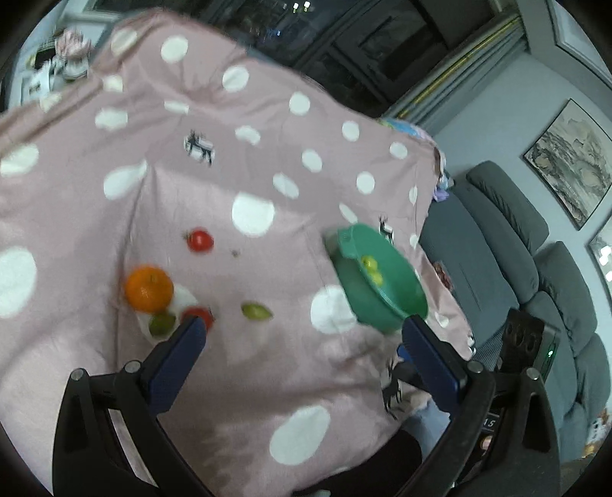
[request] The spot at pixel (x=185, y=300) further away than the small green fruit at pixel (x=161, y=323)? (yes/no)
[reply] yes
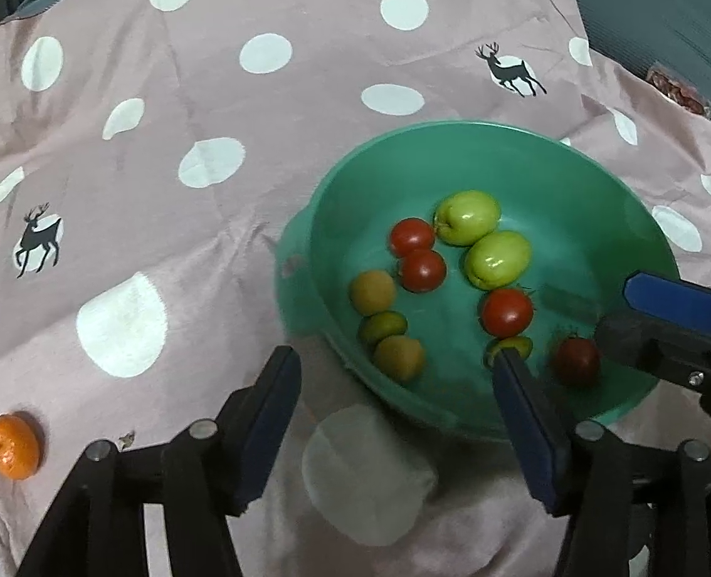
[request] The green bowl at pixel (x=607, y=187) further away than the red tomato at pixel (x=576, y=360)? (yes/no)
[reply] yes
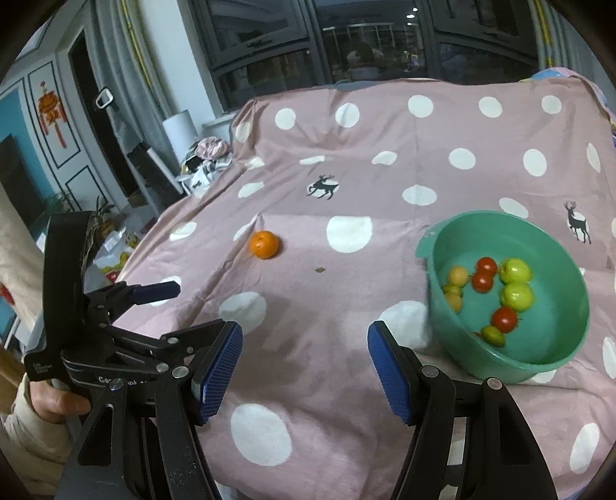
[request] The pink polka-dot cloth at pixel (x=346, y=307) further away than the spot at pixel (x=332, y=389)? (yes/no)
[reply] yes
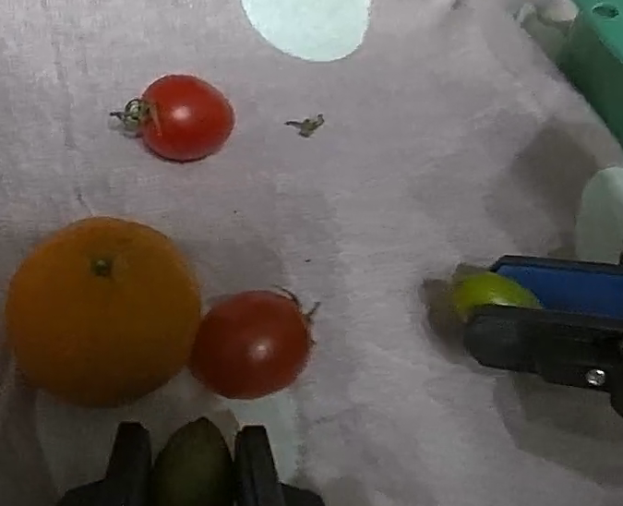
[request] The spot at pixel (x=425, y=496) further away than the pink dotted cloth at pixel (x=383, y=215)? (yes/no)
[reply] no
